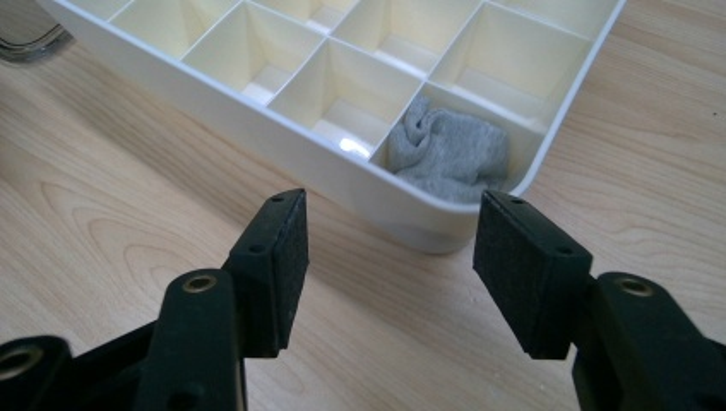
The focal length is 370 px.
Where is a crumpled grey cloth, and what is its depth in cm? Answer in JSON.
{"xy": [449, 154], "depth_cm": 17.8}
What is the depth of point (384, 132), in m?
0.222
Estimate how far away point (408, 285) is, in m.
0.188
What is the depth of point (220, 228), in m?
0.206
